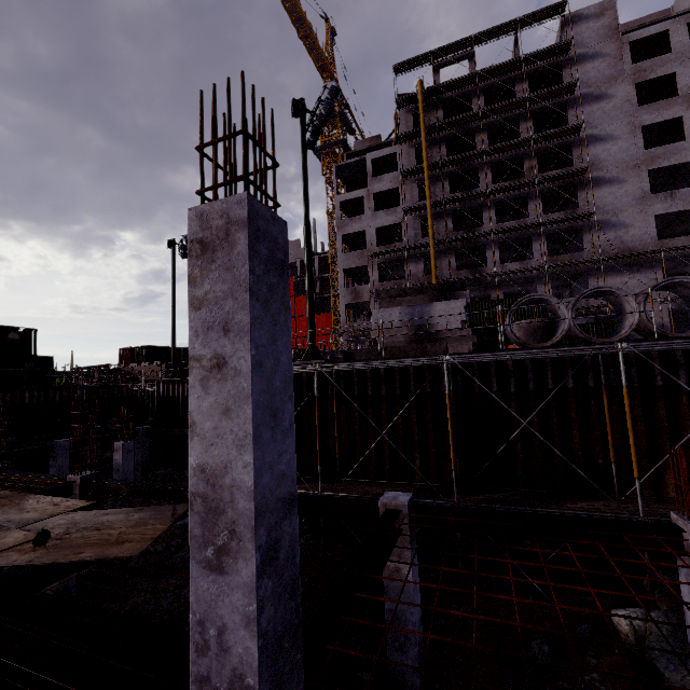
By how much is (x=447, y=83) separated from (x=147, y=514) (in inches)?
1694

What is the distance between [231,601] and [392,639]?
6.19 m

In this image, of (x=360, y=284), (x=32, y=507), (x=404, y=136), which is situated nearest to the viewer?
(x=32, y=507)

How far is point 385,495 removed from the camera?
292 inches

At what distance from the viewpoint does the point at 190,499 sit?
8.70 ft

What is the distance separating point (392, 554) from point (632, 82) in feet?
142

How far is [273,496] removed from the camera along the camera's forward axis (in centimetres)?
266

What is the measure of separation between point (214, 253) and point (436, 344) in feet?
35.6

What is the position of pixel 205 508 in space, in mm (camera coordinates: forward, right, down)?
(2596, -1050, 1229)

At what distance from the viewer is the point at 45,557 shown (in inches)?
221

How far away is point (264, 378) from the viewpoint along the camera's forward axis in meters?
2.68

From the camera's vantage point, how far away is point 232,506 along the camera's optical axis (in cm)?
251

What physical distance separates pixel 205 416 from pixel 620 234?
3798cm

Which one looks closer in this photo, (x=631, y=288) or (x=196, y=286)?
(x=196, y=286)

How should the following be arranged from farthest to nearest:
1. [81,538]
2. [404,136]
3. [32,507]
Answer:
[404,136] → [32,507] → [81,538]

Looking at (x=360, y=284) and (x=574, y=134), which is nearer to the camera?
(x=574, y=134)

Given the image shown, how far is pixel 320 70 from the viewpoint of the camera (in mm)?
53812

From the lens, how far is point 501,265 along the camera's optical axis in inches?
1294

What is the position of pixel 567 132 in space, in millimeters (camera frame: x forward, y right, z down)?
(30906, 19944, -19075)

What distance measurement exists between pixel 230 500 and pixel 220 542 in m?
0.32

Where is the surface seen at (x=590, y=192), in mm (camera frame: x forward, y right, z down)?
(30703, 21828, -13577)

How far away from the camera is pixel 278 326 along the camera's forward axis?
2.94m

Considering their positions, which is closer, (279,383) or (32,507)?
(279,383)
